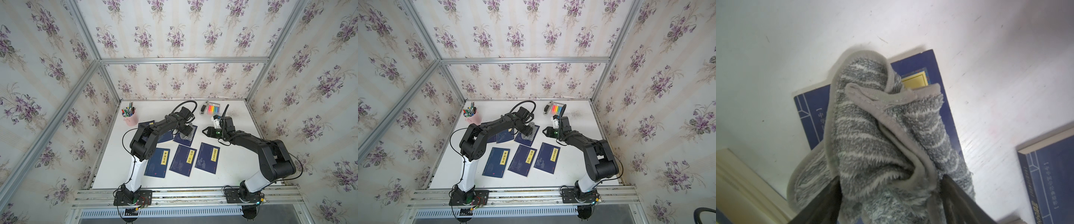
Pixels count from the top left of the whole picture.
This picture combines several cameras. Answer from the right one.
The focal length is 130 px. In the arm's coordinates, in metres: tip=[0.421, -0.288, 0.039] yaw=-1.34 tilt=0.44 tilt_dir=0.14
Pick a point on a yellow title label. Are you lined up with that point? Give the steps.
Yellow title label: at (916, 80)
Spot straight below the gripper: (892, 164)
Error right in the image ≈ 0.022 m
Error up in the image ≈ 0.076 m
Image right, in the arm's axes = (cos(yaw), sin(yaw)) = (cos(-1.34), sin(-1.34)) = (0.229, -0.973)
Image up, in the arm's axes = (-sin(yaw), cos(yaw)) = (0.973, 0.229)
Move = error right × image right + error up × image up = 0.022 × (0.229, -0.973) + 0.076 × (0.973, 0.229) = (0.079, -0.004) m
Target = tip + move = (0.421, -0.288) + (0.079, -0.004) = (0.500, -0.292) m
Length of the move = √(0.079² + (-0.004)²) = 0.079 m
Lined up (within 0.02 m)? 0.079 ≥ 0.02, so no
